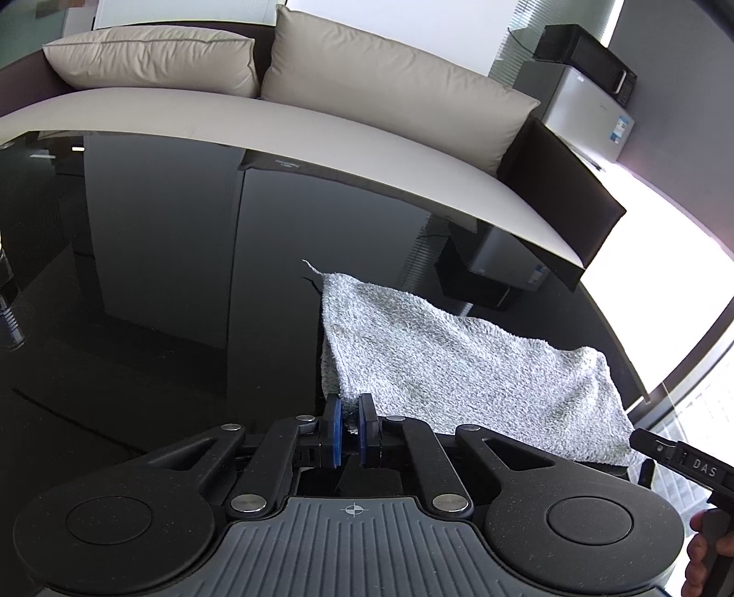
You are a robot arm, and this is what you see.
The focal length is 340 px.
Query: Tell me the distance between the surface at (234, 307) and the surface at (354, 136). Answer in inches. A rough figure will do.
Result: 30 in
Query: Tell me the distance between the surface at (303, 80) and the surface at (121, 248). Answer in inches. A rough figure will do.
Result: 41 in
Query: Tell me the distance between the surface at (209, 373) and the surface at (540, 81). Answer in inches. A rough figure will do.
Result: 70 in
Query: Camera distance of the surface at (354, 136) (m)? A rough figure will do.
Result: 0.83 m
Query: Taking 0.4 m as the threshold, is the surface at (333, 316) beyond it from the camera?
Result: Nope
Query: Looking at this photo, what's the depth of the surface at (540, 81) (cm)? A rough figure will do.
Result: 112 cm
